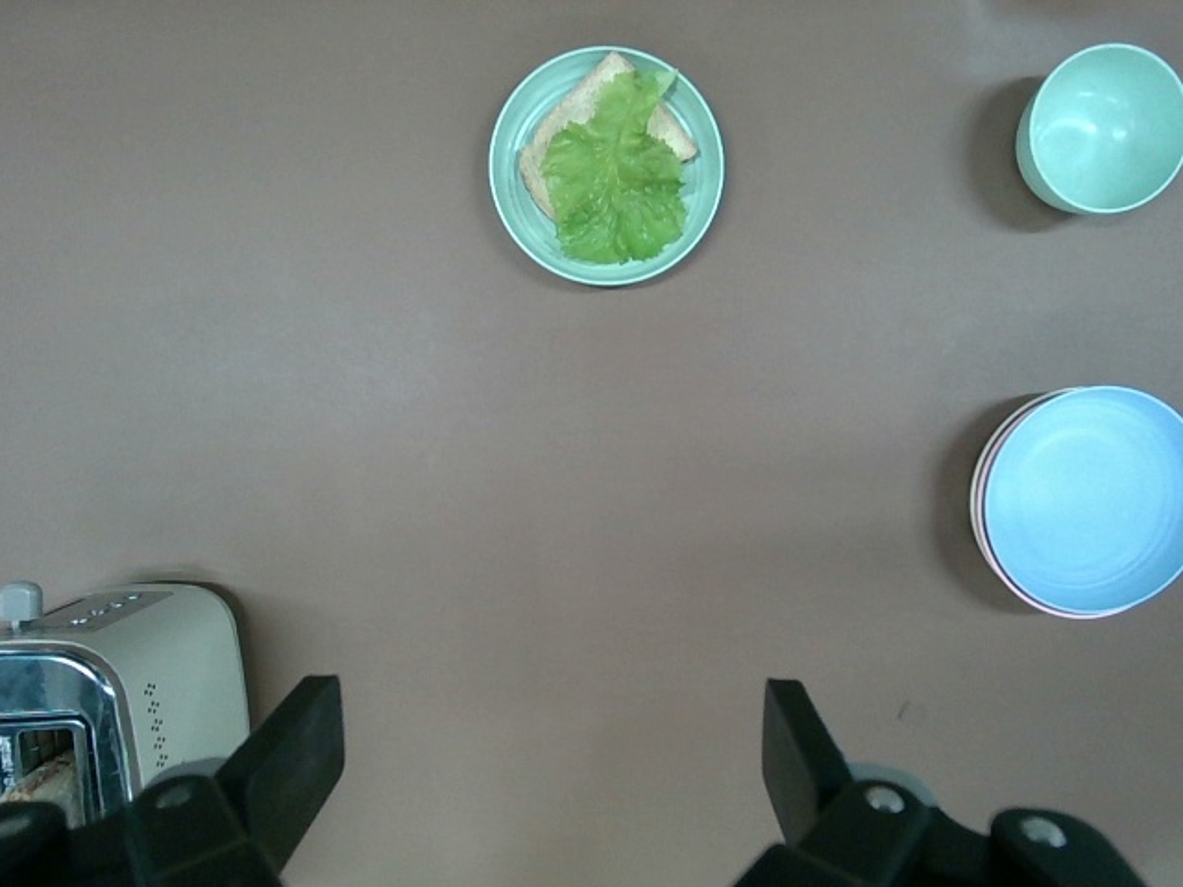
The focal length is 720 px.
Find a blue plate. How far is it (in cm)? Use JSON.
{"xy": [1082, 509], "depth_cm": 63.6}
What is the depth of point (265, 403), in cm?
63.1
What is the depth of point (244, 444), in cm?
63.3
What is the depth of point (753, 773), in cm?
66.5
